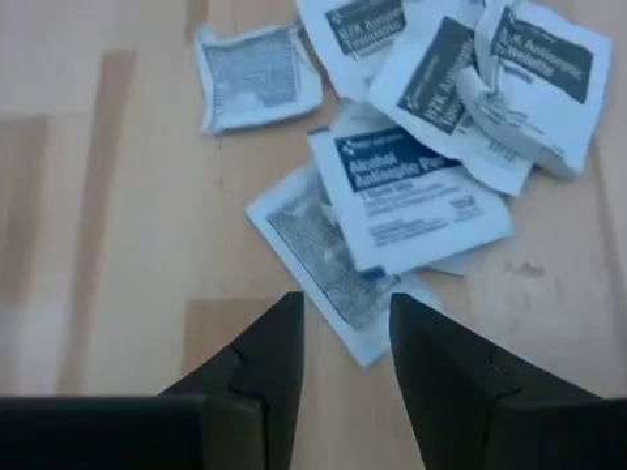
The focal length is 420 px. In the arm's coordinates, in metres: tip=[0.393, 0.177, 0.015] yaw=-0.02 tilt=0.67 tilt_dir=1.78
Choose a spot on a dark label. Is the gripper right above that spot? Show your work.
Dark label: pixel (430, 99)
Where the gripper would land: (354, 317)
Error right in the image ≈ 0.027 m
Error up in the image ≈ 0.066 m
Image right, in the arm's axes = (cos(yaw), sin(yaw)) = (cos(-0.02), sin(-0.02)) = (1.000, -0.020)
Image up, in the arm's axes = (-sin(yaw), cos(yaw)) = (0.020, 1.000)
Move = error right × image right + error up × image up = 0.027 × (1.000, -0.020) + 0.066 × (0.020, 1.000) = (0.028, 0.065) m
Target = tip + move = (0.393, 0.177) + (0.028, 0.065) = (0.421, 0.242) m
Length of the move = √(0.028² + 0.065²) = 0.071 m
Lined up (within 0.02 m)? 0.071 ≥ 0.02, so no
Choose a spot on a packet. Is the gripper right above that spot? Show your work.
Packet: pixel (532, 93)
Where the gripper would land: (354, 317)
Error right in the image ≈ 0.057 m
Error up in the image ≈ 0.066 m
Image right, in the arm's axes = (cos(yaw), sin(yaw)) = (cos(-0.02), sin(-0.02)) = (1.000, -0.020)
Image up, in the arm's axes = (-sin(yaw), cos(yaw)) = (0.020, 1.000)
Move = error right × image right + error up × image up = 0.057 × (1.000, -0.020) + 0.066 × (0.020, 1.000) = (0.058, 0.065) m
Target = tip + move = (0.393, 0.177) + (0.058, 0.065) = (0.451, 0.242) m
Length of the move = √(0.058² + 0.065²) = 0.087 m
Lined up (within 0.02 m)? 0.087 ≥ 0.02, so no
